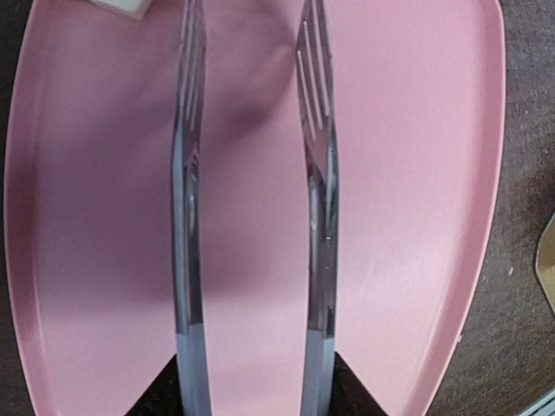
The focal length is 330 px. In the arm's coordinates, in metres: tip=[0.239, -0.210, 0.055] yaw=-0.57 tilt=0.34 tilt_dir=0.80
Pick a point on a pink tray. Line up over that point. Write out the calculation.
Pink tray: at (417, 23)
Spot straight below the gripper: (249, 309)
Offset right in the image ~ 0.078 m
Offset up in the image ~ 0.132 m
Image right, in the arm's axes = (cos(yaw), sin(yaw)) = (cos(-0.57), sin(-0.57)) = (0.842, -0.540)
Image up, in the arm's axes = (-sin(yaw), cos(yaw)) = (0.540, 0.842)
Move = offset right * image right + offset up * image up = 0.078 * (0.842, -0.540) + 0.132 * (0.540, 0.842) = (0.137, 0.069) m
Goal = tip + move = (0.239, -0.210) + (0.137, 0.069) = (0.376, -0.141) m
Length of the move = sqrt(0.137**2 + 0.069**2) = 0.153 m
Lined up before the move (within 0.02 m)? 0.153 >= 0.02, so no
